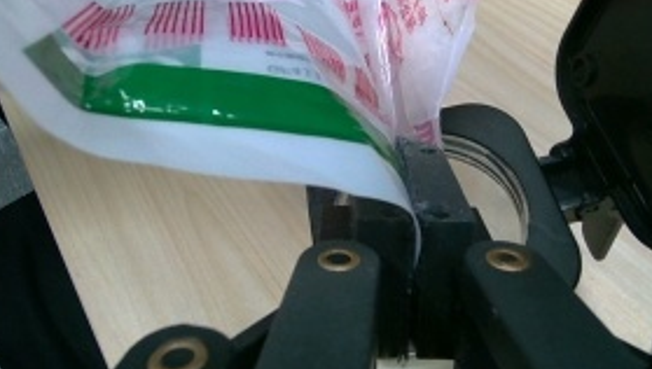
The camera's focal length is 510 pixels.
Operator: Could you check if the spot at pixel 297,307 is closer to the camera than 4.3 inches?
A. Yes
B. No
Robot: A
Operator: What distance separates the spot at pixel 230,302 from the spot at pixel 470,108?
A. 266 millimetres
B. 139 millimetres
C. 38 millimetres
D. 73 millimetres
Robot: B
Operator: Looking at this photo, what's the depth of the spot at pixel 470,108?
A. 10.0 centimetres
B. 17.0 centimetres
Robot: B
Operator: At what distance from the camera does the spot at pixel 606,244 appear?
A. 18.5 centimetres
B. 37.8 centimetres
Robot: A
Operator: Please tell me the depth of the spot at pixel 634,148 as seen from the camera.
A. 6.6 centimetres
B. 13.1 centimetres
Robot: B
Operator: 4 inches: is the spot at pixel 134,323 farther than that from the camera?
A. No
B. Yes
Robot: B
